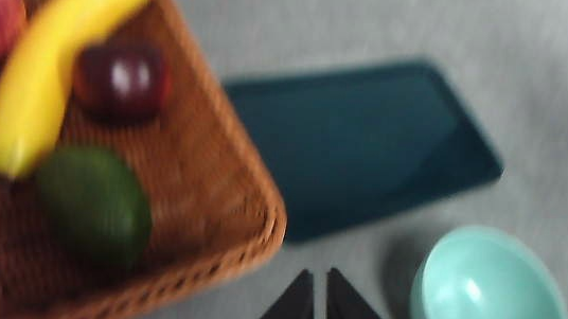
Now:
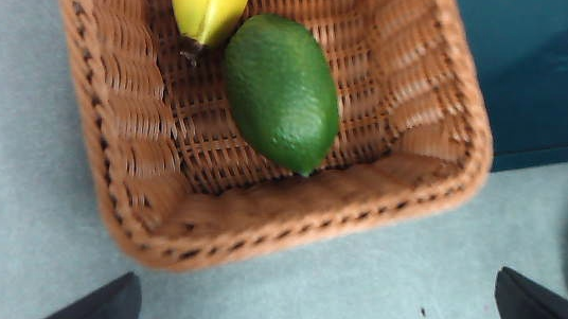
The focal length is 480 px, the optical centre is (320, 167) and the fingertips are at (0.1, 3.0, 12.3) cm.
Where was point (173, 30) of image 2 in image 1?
out of view
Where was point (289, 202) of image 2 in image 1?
[111, 291]
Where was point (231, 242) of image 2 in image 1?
out of view
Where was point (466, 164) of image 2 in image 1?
[266, 226]
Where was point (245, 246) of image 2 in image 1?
out of view
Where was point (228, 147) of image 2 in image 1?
[49, 264]
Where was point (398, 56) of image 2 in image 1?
[203, 163]
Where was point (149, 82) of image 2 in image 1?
out of view
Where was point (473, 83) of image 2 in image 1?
[259, 169]
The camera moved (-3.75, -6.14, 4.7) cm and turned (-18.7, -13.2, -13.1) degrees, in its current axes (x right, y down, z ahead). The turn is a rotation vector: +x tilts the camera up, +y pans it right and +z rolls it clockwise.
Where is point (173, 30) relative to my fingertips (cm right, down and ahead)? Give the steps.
Same point in image 1: out of view, so can't triangulate
Estimated depth ≈ 28.5 cm
Right of the camera = (x - centre x) · depth / focal length = (173 - 320) · 28.5 / 480 = -8.7 cm
Down from the camera = (y - centre y) · depth / focal length = (30 - 167) · 28.5 / 480 = -8.1 cm
From the fingertips = (right, down, depth) - fingertips = (-8.7, -8.1, 28.5) - (0.1, 3.0, 12.3) = (-8.8, -11.1, 16.2) cm
Would closing now pinch that exact spot? no
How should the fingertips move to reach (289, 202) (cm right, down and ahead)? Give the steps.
Same point in image 1: (111, 291)
Lens distortion: small
Without the rotation = (111, 291) rotated by (18.7, 13.2, 13.1) degrees = (231, 95)
Disparity in y = 95 - 202 = -107 px
Pixels from centre = 95 - 167 = -72 px
Depth = (focal length · move down - pixels from centre · move ahead) / disparity = (480 · (-6.14) - (-72) · 4.7) / (-107) = (-2947.2 - (-338.4)) / (-107) = -2608.8 / (-107) = 24.4 cm
Right of the camera = (x - centre x) · depth / focal length = (289 - 320) · 24.4 / 480 = -1.6 cm
Down from the camera = (y - centre y) · depth / focal length = (202 - 167) · 24.4 / 480 = 1.8 cm
From the fingertips = (right, down, depth) - fingertips = (-1.6, 1.8, 24.4) - (0.1, 3.0, 12.3) = (-1.7, -1.2, 12.1) cm
Would closing now pinch that exact spot? no
